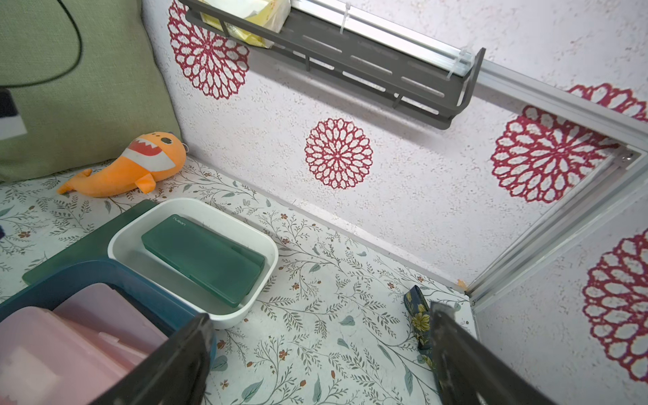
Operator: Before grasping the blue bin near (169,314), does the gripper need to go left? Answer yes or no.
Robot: Yes
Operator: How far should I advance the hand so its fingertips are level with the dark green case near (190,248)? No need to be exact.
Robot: Approx. 10 in.
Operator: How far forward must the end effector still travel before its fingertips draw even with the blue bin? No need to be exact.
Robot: Roughly 6 in ahead of the tips.
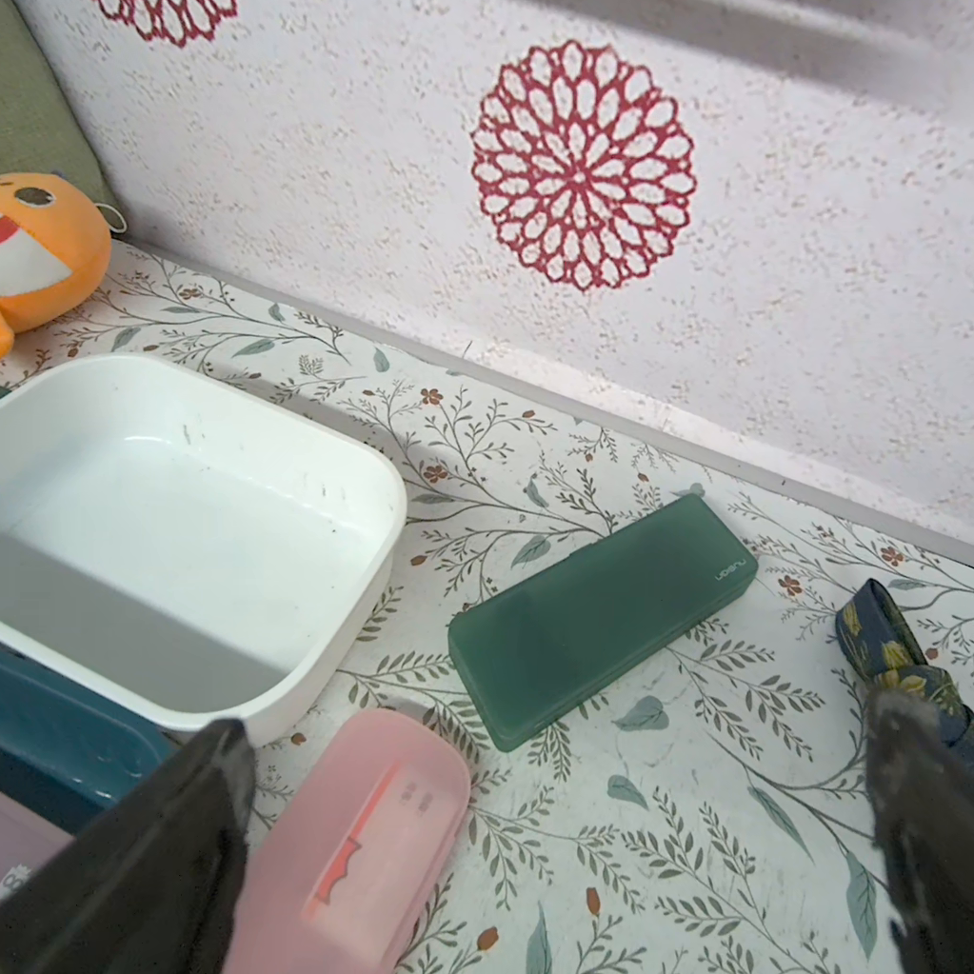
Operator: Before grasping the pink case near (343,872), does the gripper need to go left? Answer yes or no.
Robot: Yes
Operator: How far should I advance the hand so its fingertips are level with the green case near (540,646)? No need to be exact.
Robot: Approx. 8 in.
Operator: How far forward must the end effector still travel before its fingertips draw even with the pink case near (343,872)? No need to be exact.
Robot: Roughly 4 in ahead of the tips.
